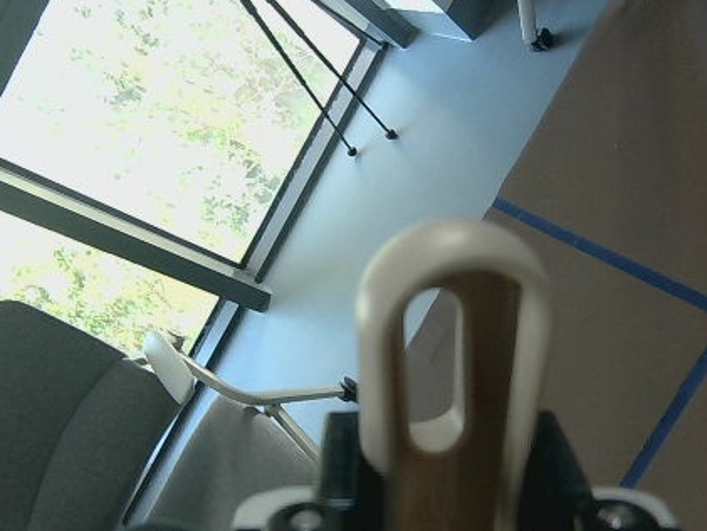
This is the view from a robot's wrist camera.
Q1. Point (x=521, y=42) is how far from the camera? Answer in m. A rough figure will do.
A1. About 2.3 meters.

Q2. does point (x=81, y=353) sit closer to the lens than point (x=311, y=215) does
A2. Yes.

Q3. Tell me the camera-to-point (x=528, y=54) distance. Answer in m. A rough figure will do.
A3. About 2.2 meters.

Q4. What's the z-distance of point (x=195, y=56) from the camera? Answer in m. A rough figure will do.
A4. About 2.6 meters.

